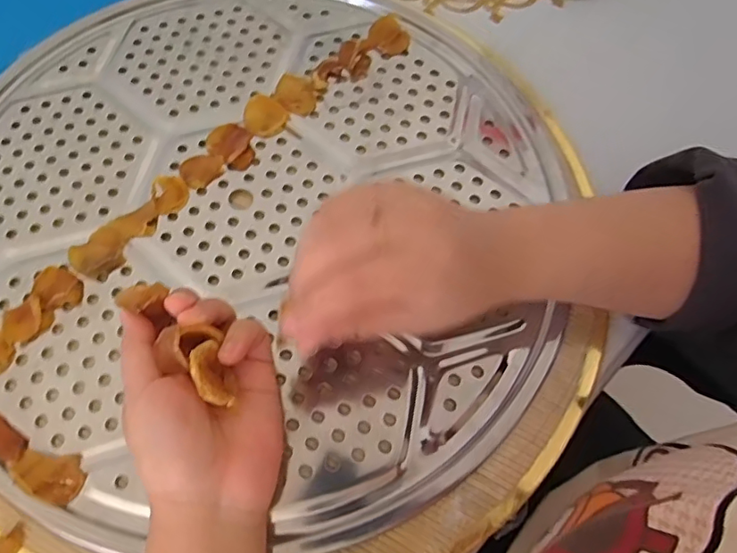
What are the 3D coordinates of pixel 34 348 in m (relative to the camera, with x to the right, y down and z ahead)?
(-0.214, 0.046, 0.332)

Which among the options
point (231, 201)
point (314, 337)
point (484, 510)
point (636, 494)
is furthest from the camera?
point (231, 201)

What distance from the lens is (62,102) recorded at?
1.357 feet

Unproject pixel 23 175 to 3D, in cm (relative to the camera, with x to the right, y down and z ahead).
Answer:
(-25.5, -7.5, 38.4)

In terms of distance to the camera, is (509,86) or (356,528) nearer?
(356,528)

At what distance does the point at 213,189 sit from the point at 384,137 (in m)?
0.14

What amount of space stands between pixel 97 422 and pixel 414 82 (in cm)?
34.2

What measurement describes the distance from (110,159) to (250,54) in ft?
0.47

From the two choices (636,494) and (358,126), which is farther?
(358,126)

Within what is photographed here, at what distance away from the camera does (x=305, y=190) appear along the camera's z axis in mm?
398

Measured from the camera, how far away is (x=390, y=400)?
0.34m

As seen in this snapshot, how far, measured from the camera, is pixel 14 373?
32.6 centimetres

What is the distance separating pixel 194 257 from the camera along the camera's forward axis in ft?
1.21

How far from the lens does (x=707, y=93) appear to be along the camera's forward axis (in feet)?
3.13

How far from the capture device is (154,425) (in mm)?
255

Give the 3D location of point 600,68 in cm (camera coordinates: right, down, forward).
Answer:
(35.1, -32.0, 89.0)

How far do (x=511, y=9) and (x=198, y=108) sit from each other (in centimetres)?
29.4

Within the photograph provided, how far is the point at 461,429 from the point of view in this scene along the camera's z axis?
13.56 inches

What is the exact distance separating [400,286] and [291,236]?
15.8cm

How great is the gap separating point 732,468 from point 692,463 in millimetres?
22

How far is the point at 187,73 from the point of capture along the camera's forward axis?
1.430 feet

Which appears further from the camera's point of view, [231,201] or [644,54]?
[644,54]

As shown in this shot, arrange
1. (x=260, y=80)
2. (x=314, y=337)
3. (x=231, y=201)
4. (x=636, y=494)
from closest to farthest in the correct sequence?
(x=314, y=337) < (x=636, y=494) < (x=231, y=201) < (x=260, y=80)
